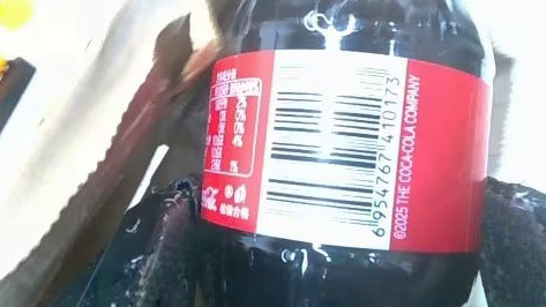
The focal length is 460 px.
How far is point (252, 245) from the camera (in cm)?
7.4
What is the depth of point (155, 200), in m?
0.084
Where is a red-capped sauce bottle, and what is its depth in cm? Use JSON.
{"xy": [349, 133], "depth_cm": 7.1}
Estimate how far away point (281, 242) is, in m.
0.072
